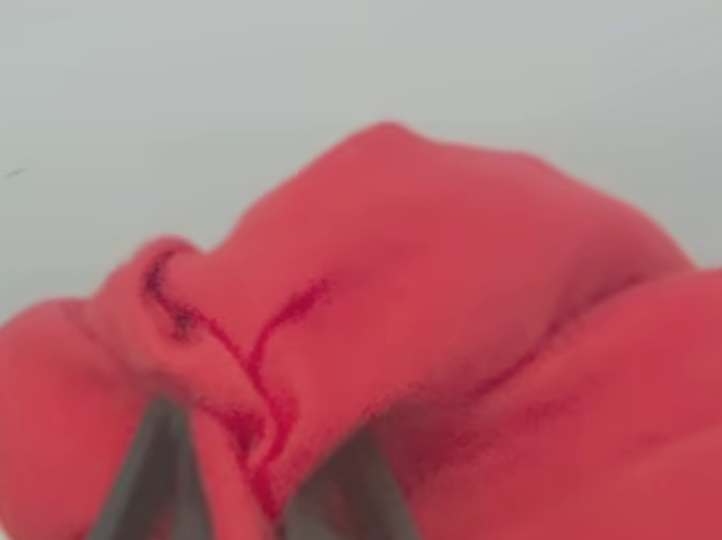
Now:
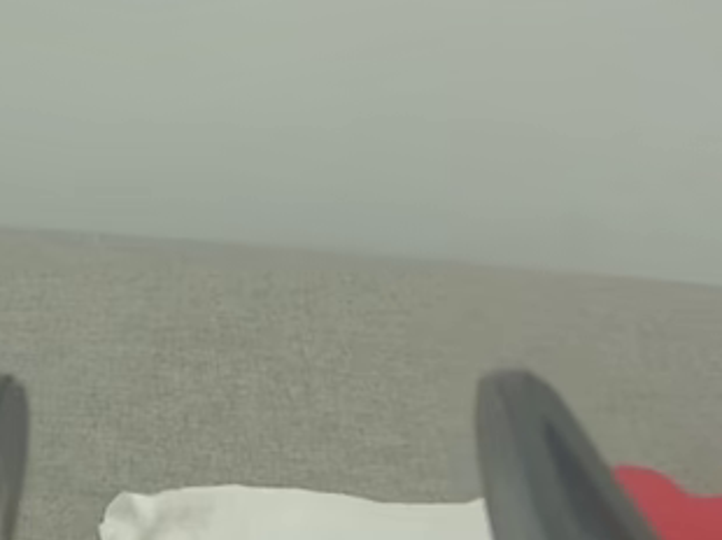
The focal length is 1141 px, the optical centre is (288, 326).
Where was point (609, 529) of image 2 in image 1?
on the gripper
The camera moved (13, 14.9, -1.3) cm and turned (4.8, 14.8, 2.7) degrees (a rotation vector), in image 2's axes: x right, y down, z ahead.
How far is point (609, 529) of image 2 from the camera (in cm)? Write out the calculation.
Same point in image 1: it moves with the camera, so can't triangulate
Depth by eye ≈ 8.2 cm
